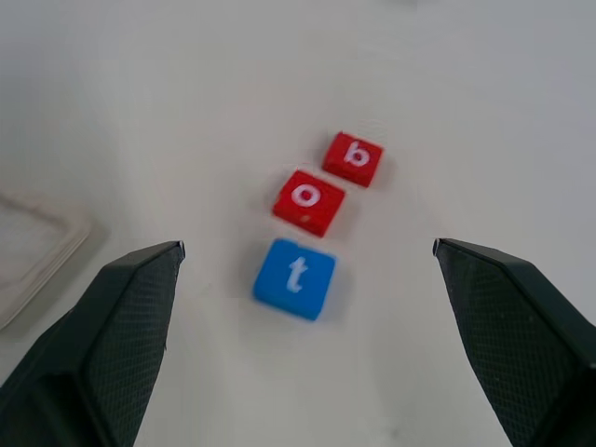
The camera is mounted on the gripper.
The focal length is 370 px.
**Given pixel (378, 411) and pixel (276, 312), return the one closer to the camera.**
Pixel (378, 411) is in front.

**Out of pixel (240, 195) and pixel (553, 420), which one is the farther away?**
I think pixel (240, 195).

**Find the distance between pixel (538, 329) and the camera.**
It's 6.3 centimeters away.

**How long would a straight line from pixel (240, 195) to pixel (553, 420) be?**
My estimate is 16.7 centimeters.

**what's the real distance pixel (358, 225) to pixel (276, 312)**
The distance is about 6.7 centimeters.

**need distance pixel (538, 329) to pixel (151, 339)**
About 7.6 centimeters apart.

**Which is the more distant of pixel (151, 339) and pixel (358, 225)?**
Pixel (358, 225) is the more distant one.

